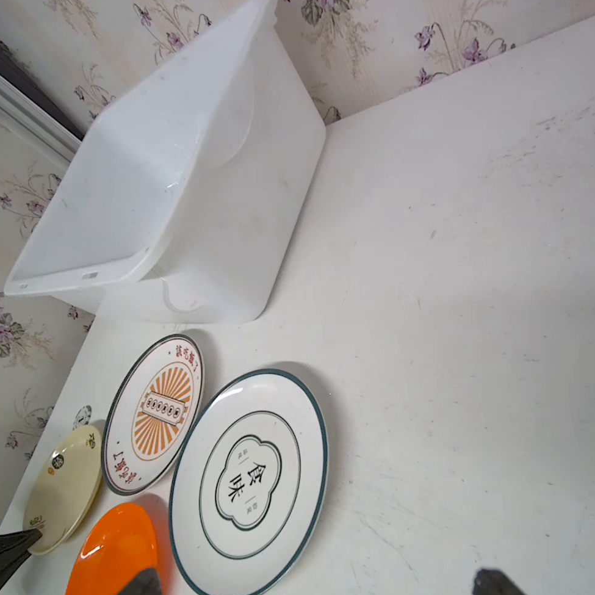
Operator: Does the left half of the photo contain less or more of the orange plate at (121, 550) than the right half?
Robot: more
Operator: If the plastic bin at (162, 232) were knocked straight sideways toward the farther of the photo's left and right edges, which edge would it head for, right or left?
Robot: right
